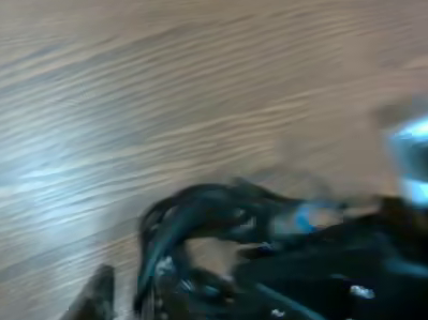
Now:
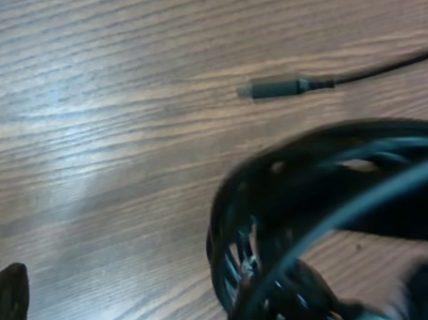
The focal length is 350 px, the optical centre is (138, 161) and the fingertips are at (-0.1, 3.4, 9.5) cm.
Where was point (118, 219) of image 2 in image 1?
[95, 261]
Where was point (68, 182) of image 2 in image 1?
[53, 230]
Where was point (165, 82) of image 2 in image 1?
[127, 144]
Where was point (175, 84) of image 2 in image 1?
[135, 144]
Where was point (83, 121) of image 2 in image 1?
[61, 180]
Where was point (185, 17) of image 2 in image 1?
[139, 92]
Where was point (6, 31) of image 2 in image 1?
out of view
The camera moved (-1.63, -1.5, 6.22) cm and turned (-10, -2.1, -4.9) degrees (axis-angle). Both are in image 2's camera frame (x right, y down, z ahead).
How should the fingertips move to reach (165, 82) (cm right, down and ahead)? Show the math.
Same point in image 1: (127, 144)
Lens distortion: small
Corrected for the turn = (127, 144) rotated by (10, 2.1, 4.9) degrees = (144, 81)
Disparity in x = 144 - 165 = -21 px
Pixels from centre = 144 - 138 = 6 px
Depth = (focal length * move right - pixels from centre * move ahead) / disparity = (350 * (-1.63) - 6 * 6.22) / (-21) = (-570.5 - 37.32) / (-21) = -607.82 / (-21) = 28.9 cm
Right of the camera = (x - centre x) * depth / focal length = (165 - 138) * 28.9 / 350 = 2.2 cm
Down from the camera = (y - centre y) * depth / focal length = (82 - 161) * 28.9 / 350 = -6.5 cm
Offset = (right, down, depth) - fingertips = (2.2, -6.5, 28.9) - (-0.1, 3.4, 9.5) = (2.3, -9.9, 19.4) cm
If I closed now, would that point be between the fingertips? no
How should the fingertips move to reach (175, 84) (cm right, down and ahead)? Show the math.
Same point in image 1: (135, 144)
Lens distortion: small
Corrected for the turn = (135, 144) rotated by (10, 2.1, 4.9) degrees = (152, 82)
Disparity in x = 152 - 175 = -23 px
Pixels from centre = 152 - 138 = 14 px
Depth = (focal length * move right - pixels from centre * move ahead) / disparity = (350 * (-1.63) - 14 * 6.22) / (-23) = (-570.5 - 87.08) / (-23) = -657.58 / (-23) = 28.6 cm
Right of the camera = (x - centre x) * depth / focal length = (175 - 138) * 28.6 / 350 = 3.0 cm
Down from the camera = (y - centre y) * depth / focal length = (84 - 161) * 28.6 / 350 = -6.3 cm
Offset = (right, down, depth) - fingertips = (3.0, -6.3, 28.6) - (-0.1, 3.4, 9.5) = (3.1, -9.7, 19.1) cm
If I closed now, would that point be between the fingertips? no
